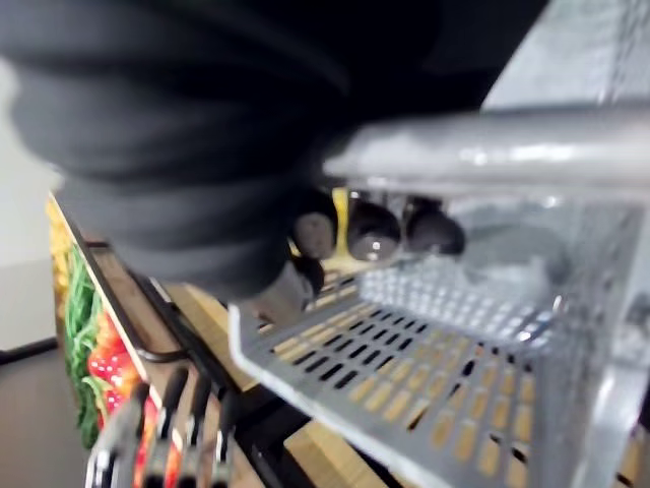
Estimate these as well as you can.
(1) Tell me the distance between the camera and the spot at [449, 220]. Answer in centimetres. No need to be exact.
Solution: 11 centimeters
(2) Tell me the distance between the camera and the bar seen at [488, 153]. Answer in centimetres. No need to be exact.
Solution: 5 centimeters
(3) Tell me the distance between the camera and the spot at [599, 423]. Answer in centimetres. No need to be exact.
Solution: 8 centimeters
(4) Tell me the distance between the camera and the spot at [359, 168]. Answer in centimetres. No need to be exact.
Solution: 6 centimeters
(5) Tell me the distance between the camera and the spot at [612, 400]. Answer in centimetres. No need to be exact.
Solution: 8 centimeters
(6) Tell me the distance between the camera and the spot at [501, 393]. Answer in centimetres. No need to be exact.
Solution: 23 centimeters
